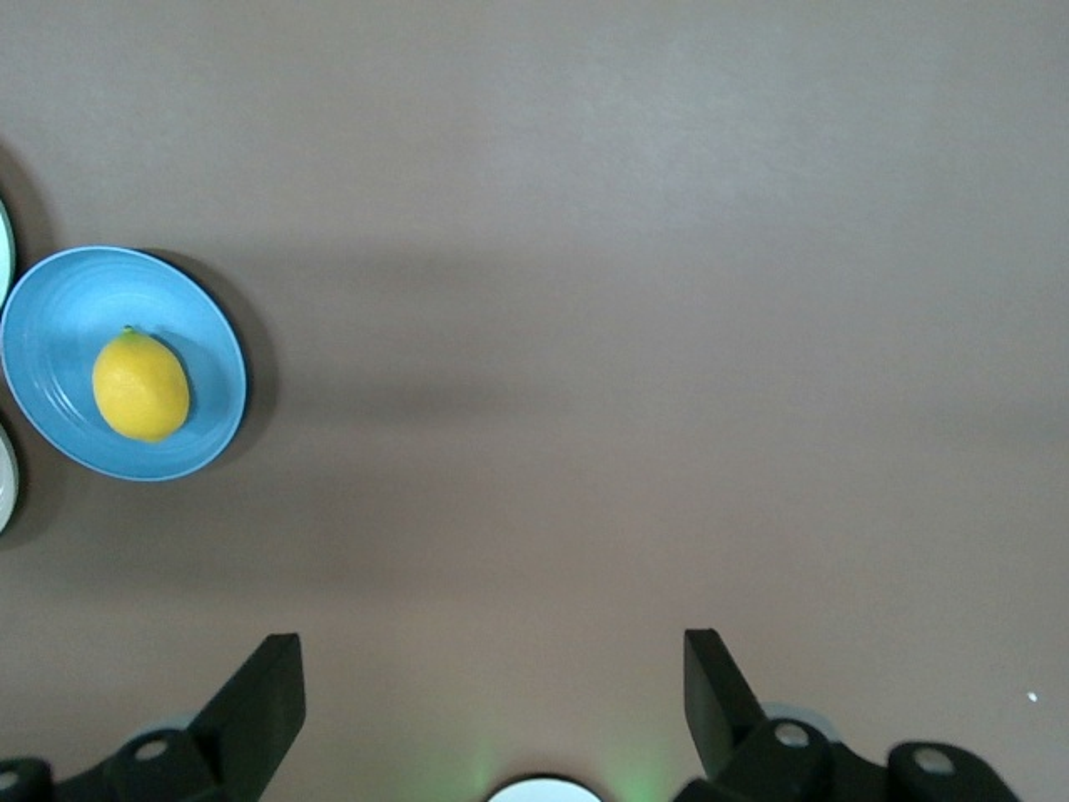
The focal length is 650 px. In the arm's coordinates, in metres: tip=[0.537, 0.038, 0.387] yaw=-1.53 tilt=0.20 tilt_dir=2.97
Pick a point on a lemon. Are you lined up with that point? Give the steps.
Lemon: pixel (139, 380)
Where the gripper would land: (539, 333)
Offset right in the picture ~ -0.304 m
Offset up in the picture ~ -0.023 m
Picture right, in the arm's axes = (cos(yaw), sin(yaw)) = (cos(-1.53), sin(-1.53)) = (0.041, -0.999)
Picture up, in the arm's axes = (-sin(yaw), cos(yaw)) = (0.999, 0.041)
Move = offset right * picture right + offset up * picture up = -0.304 * (0.041, -0.999) + (-0.023) * (0.999, 0.041) = (-0.035, 0.303) m
Target = tip + move = (0.537, 0.038) + (-0.035, 0.303) = (0.502, 0.341) m
Length of the move = sqrt((-0.035)**2 + 0.303**2) = 0.305 m
Lined up (within 0.02 m)? 0.305 >= 0.02, so no
